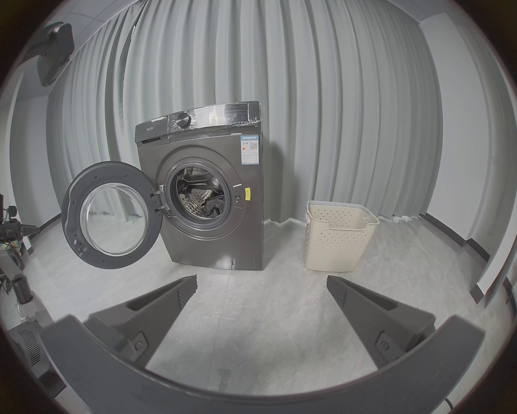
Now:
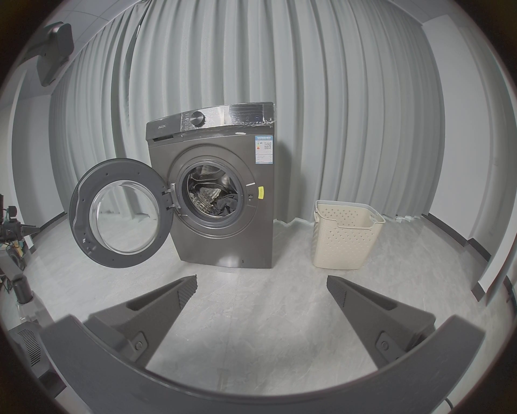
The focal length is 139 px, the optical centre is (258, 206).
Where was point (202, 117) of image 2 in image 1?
[187, 118]
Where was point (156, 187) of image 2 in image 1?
[145, 189]
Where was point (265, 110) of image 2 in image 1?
[251, 109]
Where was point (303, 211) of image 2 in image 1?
[297, 211]
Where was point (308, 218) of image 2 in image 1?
[302, 219]
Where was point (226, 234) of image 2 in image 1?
[215, 236]
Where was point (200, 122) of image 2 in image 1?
[186, 124]
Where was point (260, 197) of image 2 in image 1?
[247, 199]
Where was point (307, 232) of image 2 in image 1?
[301, 233]
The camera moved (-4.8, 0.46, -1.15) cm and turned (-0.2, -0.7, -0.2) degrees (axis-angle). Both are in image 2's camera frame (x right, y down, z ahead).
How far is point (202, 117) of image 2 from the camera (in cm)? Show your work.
Match in image 1: (187, 118)
Lens distortion: too large to triangulate
Estimated depth ≈ 46.7 cm
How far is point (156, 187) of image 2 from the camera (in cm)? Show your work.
Match in image 1: (145, 189)
Lens distortion: too large to triangulate
Estimated depth ≈ 53.4 cm
